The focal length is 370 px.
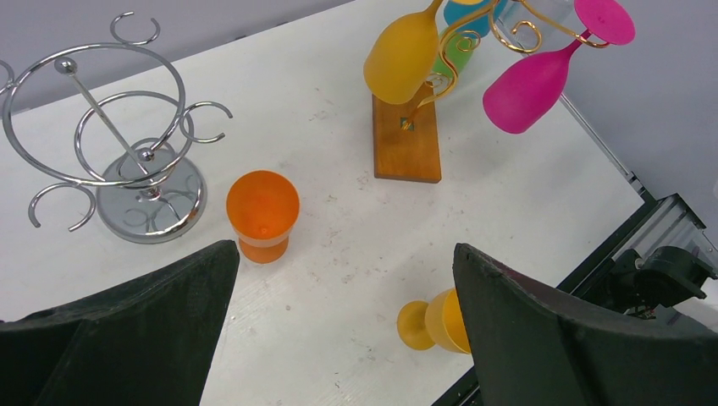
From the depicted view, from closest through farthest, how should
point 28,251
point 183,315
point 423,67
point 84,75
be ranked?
point 183,315 < point 423,67 < point 28,251 < point 84,75

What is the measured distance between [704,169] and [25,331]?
3.375 feet

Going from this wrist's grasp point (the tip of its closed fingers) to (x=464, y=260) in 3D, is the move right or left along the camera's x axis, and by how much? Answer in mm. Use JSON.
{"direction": "right", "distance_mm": 44}

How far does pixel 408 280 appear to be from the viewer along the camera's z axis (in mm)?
601

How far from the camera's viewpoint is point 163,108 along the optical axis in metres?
0.598

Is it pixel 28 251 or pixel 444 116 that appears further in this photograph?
pixel 444 116

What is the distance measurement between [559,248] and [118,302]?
74.9 cm

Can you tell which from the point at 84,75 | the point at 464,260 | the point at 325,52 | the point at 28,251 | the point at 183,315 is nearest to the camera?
the point at 183,315

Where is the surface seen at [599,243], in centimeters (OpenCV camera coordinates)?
(47.9, 7.0, 71.5)

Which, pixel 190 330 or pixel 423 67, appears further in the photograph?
pixel 423 67

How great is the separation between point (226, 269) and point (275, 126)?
0.534 meters

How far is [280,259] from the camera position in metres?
0.564

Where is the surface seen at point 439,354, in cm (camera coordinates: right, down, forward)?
(12.9, 23.1, 57.2)

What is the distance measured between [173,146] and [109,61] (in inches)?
6.33

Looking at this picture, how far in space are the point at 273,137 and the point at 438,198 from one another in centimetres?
31.1

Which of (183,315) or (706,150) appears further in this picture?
(706,150)

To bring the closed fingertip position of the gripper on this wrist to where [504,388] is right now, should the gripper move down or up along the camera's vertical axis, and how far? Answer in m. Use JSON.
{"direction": "down", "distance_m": 0.031}

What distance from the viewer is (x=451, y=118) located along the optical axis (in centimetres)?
73.1

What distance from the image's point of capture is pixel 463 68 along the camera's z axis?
0.784 meters

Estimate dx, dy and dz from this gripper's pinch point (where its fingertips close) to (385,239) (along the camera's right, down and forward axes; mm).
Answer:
(53, 37, 465)

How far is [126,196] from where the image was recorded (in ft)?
1.714

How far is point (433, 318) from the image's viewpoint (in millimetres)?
451

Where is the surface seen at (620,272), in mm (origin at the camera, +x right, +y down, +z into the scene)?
(477, 118, 657)

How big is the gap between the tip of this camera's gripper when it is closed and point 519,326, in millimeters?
77

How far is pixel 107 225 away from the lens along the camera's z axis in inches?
20.09

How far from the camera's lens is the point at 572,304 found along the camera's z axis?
8.5 centimetres

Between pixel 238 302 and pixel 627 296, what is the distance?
659 mm
